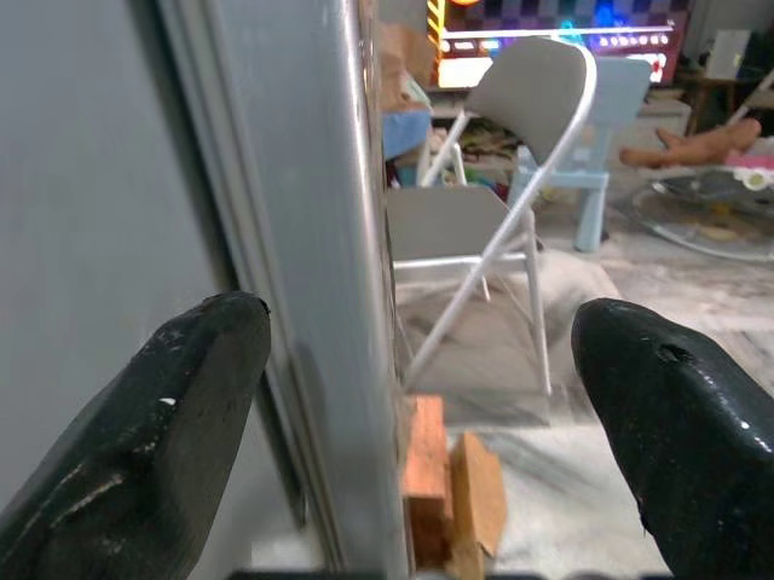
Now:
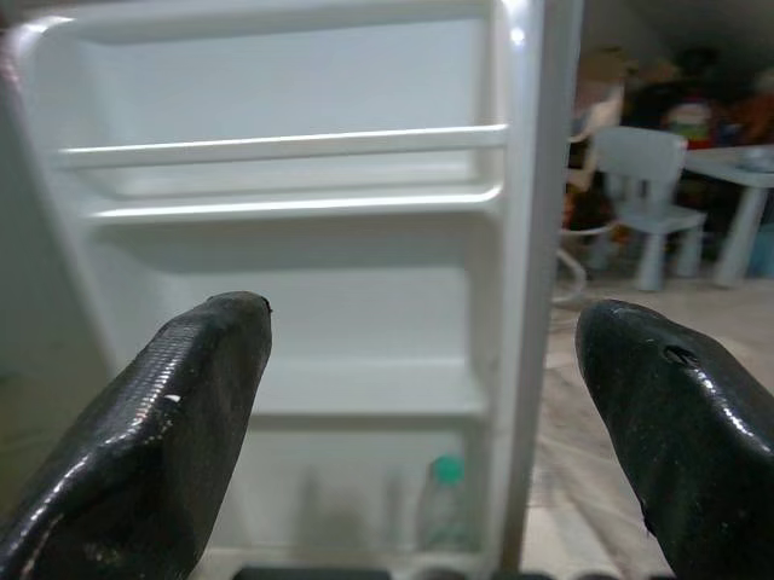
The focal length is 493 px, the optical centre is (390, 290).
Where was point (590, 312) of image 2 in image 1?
on the gripper
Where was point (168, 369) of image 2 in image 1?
on the gripper
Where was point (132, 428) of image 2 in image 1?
on the gripper
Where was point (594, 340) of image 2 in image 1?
on the gripper
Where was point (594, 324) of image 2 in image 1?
on the gripper
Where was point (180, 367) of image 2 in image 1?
on the gripper
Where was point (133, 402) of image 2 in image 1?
on the gripper
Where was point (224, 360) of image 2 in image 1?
on the gripper
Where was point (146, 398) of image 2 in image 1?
on the gripper
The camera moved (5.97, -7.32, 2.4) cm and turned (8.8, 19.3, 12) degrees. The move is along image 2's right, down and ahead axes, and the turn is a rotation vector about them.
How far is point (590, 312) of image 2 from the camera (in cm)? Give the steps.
In image 1: it moves with the camera, so can't triangulate
Estimated depth: about 10.2 cm
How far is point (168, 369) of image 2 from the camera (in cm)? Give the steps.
In image 1: it moves with the camera, so can't triangulate
Estimated depth: about 6.8 cm
